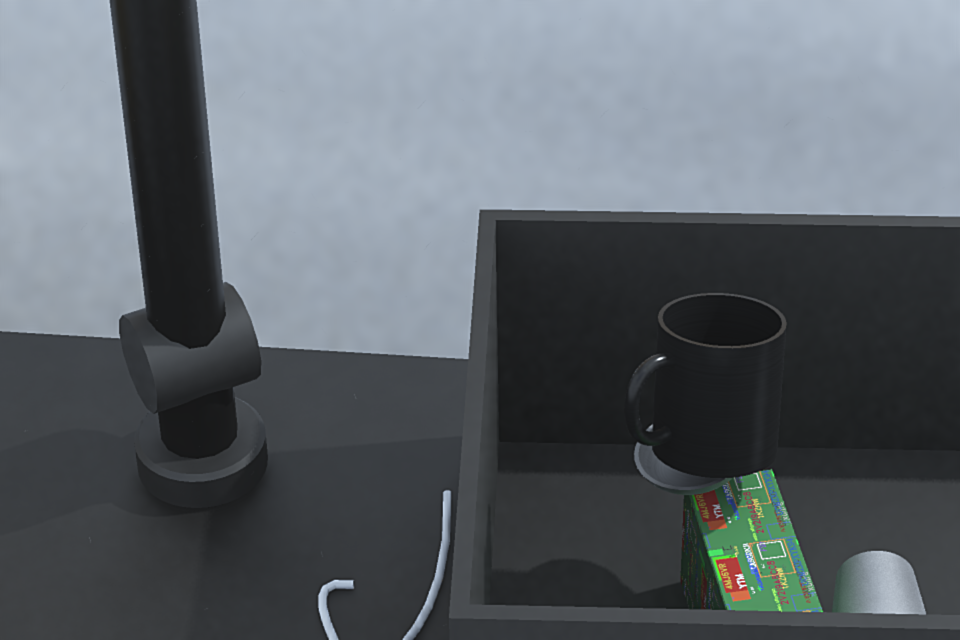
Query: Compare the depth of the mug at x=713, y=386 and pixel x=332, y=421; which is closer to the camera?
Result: the mug at x=713, y=386
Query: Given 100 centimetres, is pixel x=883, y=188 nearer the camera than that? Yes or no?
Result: no
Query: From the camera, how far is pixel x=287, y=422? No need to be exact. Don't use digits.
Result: two hundred seventeen centimetres
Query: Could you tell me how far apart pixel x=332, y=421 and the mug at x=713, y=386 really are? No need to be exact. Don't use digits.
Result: forty-one centimetres
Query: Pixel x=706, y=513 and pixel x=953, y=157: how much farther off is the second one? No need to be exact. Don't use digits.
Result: forty-four centimetres
